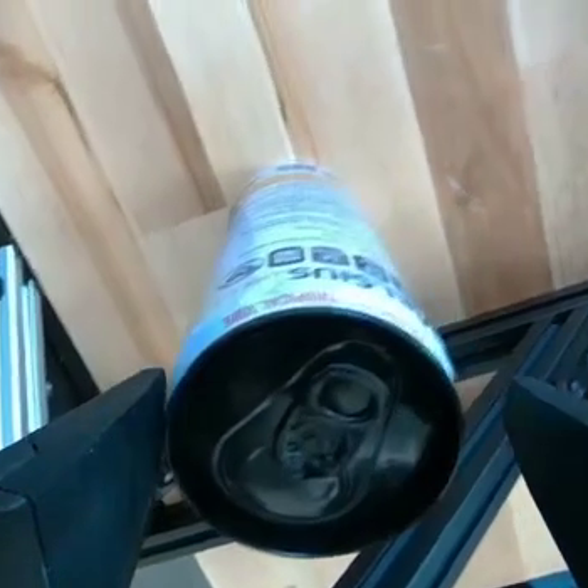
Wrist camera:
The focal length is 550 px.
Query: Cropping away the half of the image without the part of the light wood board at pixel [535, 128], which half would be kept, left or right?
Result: right
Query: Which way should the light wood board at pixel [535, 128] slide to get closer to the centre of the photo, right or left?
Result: left
